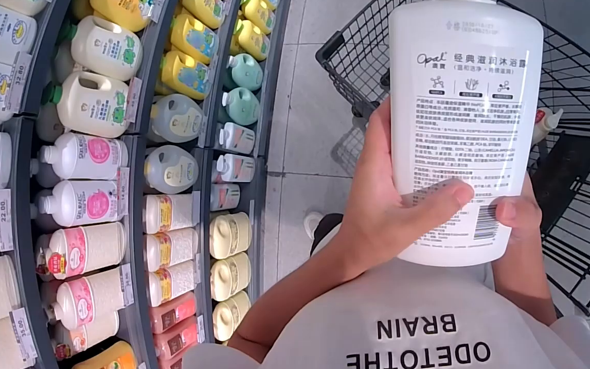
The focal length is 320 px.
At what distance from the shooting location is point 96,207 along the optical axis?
1.961ft

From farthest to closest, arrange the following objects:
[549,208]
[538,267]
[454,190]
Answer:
[549,208], [538,267], [454,190]

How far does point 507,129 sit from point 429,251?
0.11 metres

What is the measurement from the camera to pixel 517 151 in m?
0.16

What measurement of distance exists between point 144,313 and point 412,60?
81.4 cm

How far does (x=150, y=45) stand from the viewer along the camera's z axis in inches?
26.83

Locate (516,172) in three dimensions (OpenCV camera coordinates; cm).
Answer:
(14.5, -1.0, 17.2)

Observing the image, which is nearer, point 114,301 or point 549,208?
point 549,208

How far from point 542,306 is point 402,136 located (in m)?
0.27

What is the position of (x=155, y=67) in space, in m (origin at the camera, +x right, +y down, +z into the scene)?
(-0.361, -0.286, 0.697)

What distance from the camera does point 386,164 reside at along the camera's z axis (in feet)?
0.67

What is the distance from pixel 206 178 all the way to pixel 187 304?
418mm

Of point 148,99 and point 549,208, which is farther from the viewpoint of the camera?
point 148,99

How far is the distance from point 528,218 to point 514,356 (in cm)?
10.2

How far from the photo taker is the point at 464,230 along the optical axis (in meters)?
0.20

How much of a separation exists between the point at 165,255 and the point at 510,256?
0.86 metres

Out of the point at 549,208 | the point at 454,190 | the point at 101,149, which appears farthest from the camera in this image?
the point at 101,149

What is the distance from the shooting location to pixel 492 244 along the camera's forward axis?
0.20 meters

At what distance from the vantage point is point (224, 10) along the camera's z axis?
0.96 meters

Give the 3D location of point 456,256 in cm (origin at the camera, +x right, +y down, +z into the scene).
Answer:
(11.9, 5.4, 21.0)

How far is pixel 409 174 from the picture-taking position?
196 millimetres

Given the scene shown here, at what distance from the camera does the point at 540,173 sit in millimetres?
590

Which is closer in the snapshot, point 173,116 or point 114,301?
point 114,301
